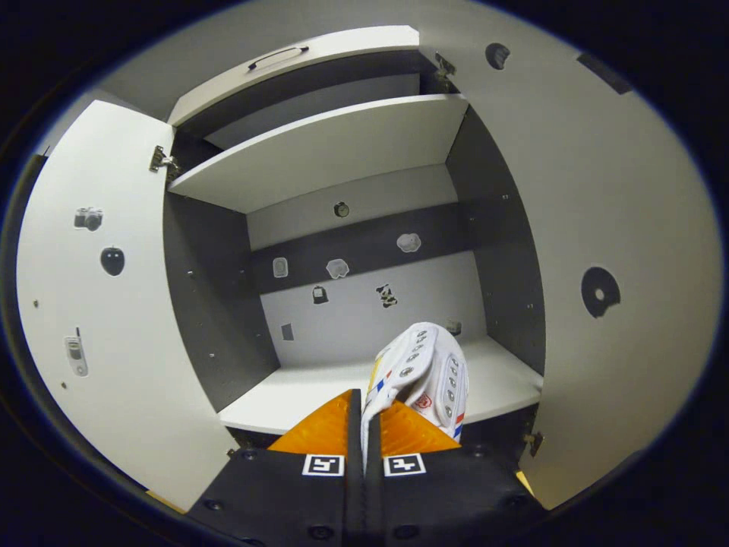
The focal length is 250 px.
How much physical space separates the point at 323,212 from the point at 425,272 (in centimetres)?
27.3

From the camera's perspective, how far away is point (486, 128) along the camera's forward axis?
0.237 m

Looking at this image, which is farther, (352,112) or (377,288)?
(377,288)

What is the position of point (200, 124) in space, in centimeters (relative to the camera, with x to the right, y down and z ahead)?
(-32.0, -33.8, 30.9)

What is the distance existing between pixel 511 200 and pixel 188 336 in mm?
507

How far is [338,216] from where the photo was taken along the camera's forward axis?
0.527m

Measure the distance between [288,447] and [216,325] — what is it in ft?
1.249

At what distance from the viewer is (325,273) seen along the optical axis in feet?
1.746

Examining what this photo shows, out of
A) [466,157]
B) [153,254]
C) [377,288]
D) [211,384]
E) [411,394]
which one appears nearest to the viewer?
[411,394]

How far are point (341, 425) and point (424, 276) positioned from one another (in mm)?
441

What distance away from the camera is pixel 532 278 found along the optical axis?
0.817ft

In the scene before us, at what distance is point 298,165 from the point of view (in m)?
0.388

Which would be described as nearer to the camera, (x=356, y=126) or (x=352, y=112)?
(x=352, y=112)

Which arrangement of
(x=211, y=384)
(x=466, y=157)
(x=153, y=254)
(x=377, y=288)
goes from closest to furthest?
(x=153, y=254), (x=211, y=384), (x=466, y=157), (x=377, y=288)

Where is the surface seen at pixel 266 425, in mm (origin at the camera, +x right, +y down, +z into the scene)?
(-139, 245, 264)

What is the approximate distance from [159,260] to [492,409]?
498 mm

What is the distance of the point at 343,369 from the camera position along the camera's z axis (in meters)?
0.468

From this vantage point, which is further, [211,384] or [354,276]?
[354,276]

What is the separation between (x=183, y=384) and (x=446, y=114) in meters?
0.591

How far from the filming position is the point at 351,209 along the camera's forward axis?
52.3 cm

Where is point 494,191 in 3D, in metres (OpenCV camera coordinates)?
(0.186, -0.133, 0.295)

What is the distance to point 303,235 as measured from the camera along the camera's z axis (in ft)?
1.764

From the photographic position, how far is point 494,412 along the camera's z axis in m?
0.215
